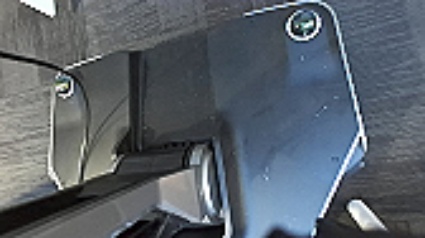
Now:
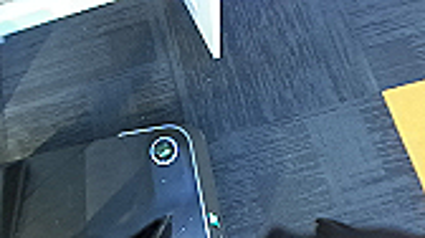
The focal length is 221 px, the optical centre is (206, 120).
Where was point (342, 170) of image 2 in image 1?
out of view
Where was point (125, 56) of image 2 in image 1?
out of view
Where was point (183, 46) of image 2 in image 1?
out of view
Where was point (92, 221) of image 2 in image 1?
[221, 98]
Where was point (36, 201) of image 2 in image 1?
[158, 85]
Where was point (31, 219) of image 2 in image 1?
[156, 100]
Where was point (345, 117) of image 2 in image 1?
out of view
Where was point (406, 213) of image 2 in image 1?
out of view
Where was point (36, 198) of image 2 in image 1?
[158, 83]
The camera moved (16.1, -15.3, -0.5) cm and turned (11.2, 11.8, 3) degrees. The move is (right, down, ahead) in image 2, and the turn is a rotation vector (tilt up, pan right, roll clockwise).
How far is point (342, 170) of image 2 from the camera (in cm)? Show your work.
Match in image 1: out of view, so can't triangulate
Estimated depth: about 65.7 cm
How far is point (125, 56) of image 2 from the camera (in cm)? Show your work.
Match in image 1: out of view, so can't triangulate
Estimated depth: about 79.0 cm
